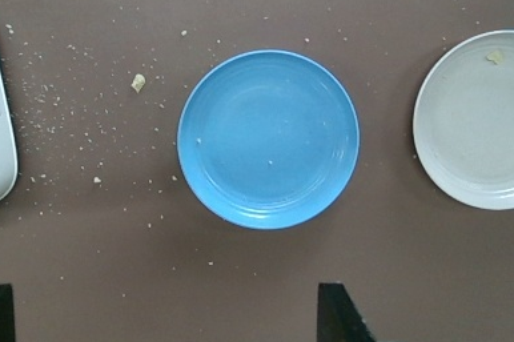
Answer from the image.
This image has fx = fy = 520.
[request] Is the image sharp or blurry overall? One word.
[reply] Sharp
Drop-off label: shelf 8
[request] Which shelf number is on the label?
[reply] Shelf 8
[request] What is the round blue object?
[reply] A plate
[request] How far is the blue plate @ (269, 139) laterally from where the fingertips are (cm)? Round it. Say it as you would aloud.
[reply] right by nine centimetres
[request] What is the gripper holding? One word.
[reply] Nothing
